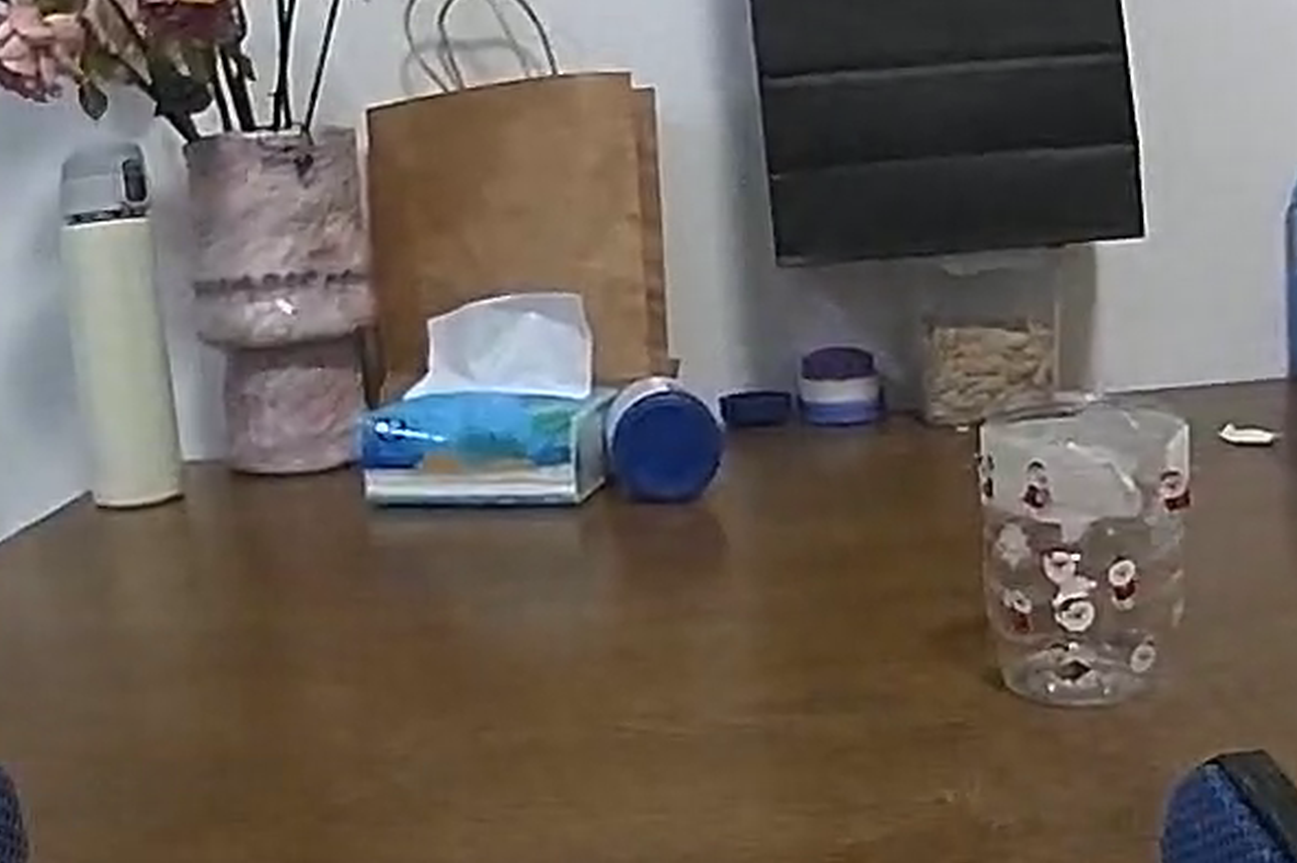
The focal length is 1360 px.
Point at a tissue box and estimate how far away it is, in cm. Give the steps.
Pixel: (434, 447)
Edges: (362, 447), (603, 447)
Span in pixels = 603 - 362 = 241 px
True span ≈ 14.3 cm
Distance from the camera = focal length × true span / span in pixels = 1360 × 14.3 / 241 = 80.7 cm
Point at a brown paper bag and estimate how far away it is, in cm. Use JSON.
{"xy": [507, 180], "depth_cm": 93.4}
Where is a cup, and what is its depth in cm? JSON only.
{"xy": [1079, 487], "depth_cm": 39.9}
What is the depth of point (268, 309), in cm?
89.9
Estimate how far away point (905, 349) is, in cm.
100.8
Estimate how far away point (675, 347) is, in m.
1.014
